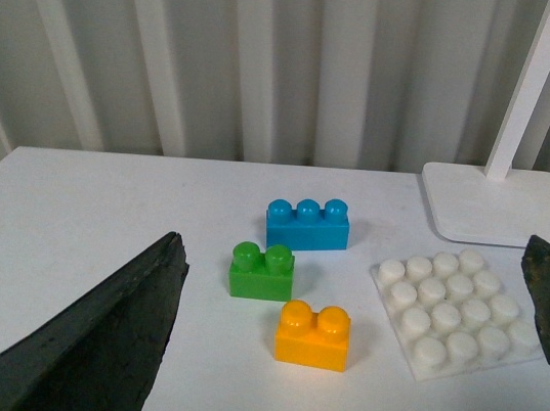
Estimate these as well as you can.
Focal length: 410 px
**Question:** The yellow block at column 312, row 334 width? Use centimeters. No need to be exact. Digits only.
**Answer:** 6

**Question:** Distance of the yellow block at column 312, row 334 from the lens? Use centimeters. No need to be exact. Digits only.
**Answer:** 35

